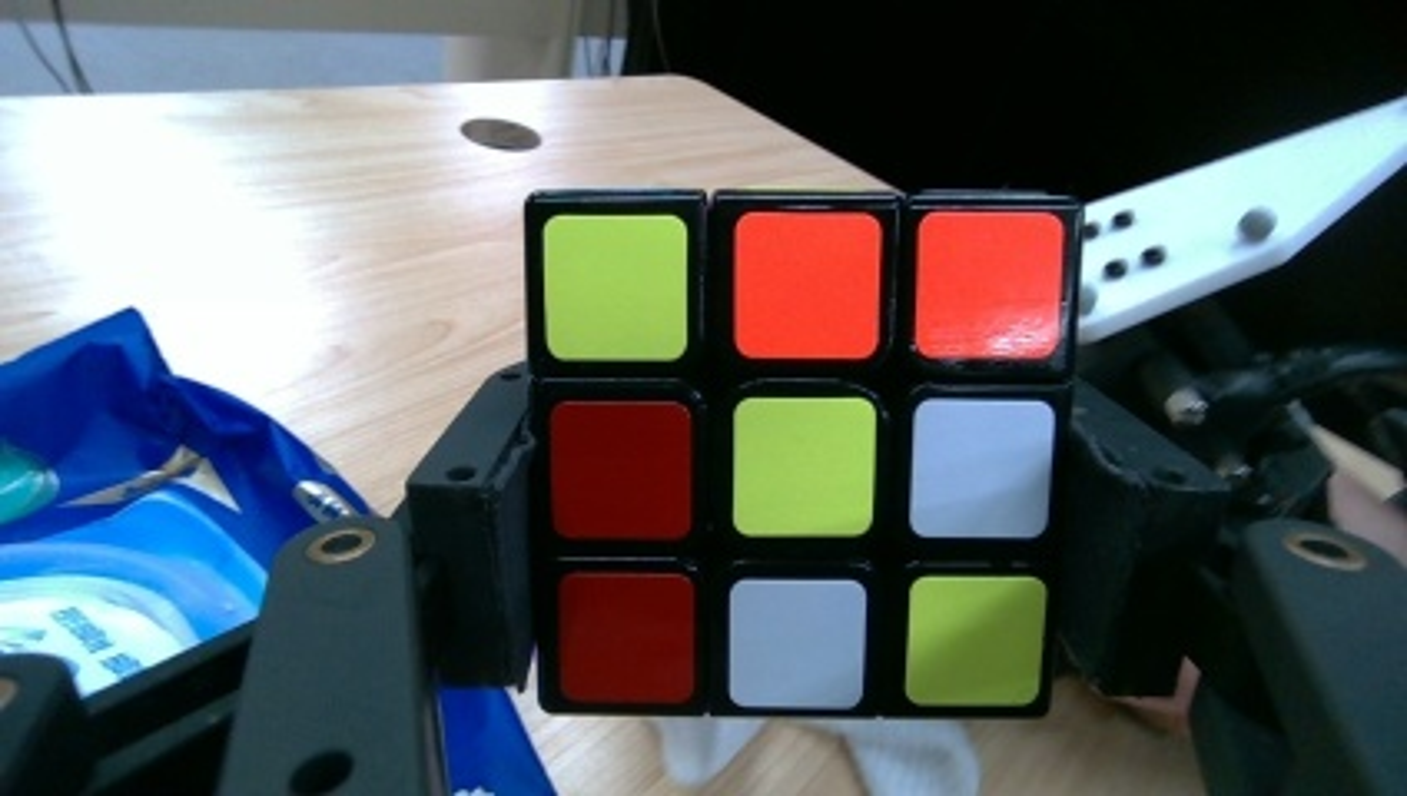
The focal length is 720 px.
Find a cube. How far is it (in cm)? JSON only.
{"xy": [801, 452], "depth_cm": 8.3}
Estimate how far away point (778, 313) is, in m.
0.08
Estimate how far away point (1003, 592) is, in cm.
8.3
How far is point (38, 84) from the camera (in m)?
1.18
